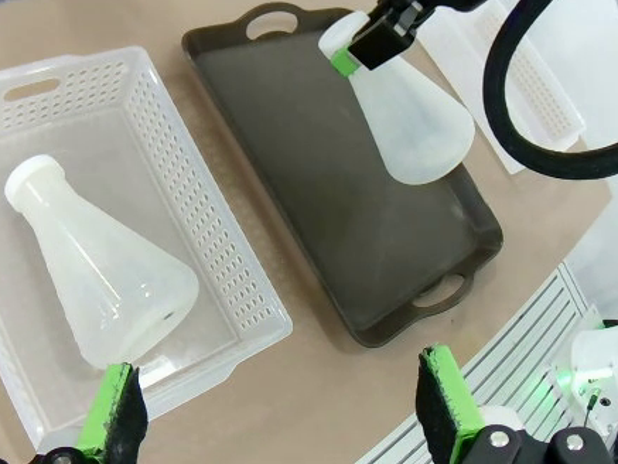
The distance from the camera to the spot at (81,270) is 33.0cm.
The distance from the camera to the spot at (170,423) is 39.2cm.
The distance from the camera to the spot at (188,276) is 36.9cm.
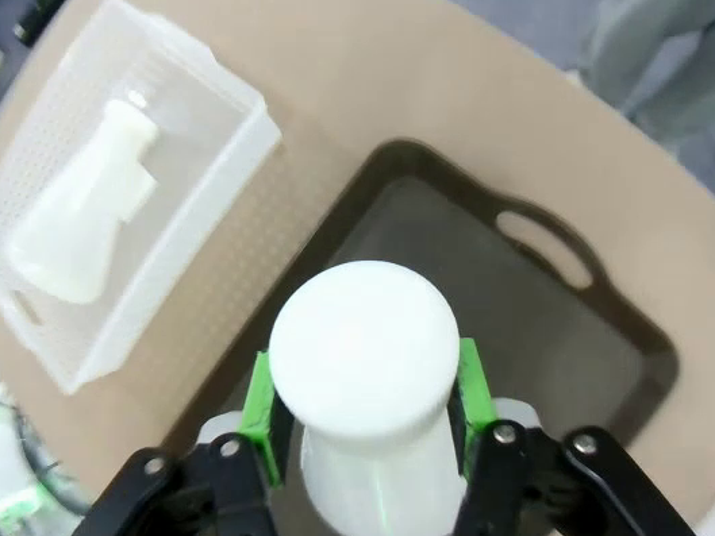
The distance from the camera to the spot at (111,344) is 36.5cm.
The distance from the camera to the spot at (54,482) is 60.0cm.
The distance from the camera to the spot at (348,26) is 38.7cm.
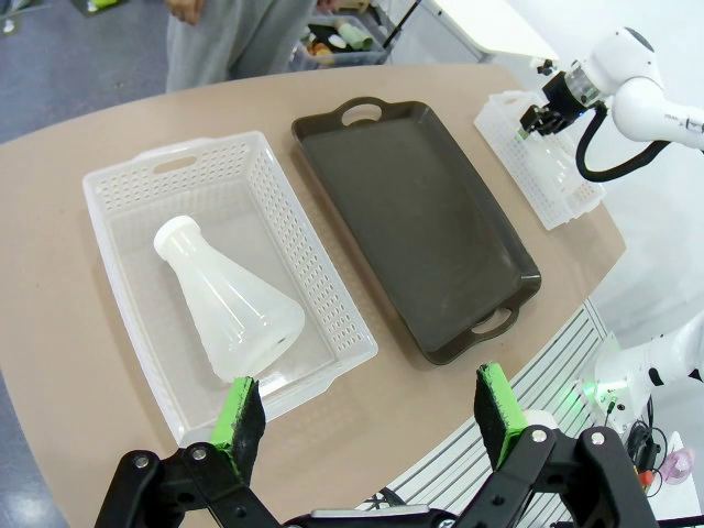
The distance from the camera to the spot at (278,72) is 106.0cm.
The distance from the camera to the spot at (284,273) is 46.6cm.
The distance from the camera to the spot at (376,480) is 41.1cm.
